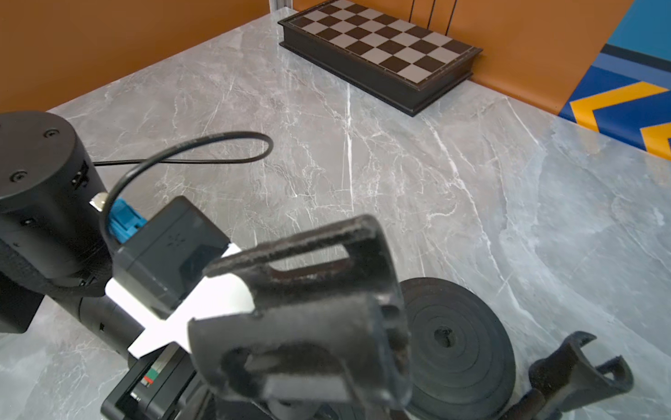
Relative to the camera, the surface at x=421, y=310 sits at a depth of 27 centimeters.
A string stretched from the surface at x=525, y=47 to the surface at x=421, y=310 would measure 43 centimeters.
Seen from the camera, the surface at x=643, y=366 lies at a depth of 28 centimeters.
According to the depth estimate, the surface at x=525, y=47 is 50 centimeters from the camera.
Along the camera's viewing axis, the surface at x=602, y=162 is 43 centimeters out.
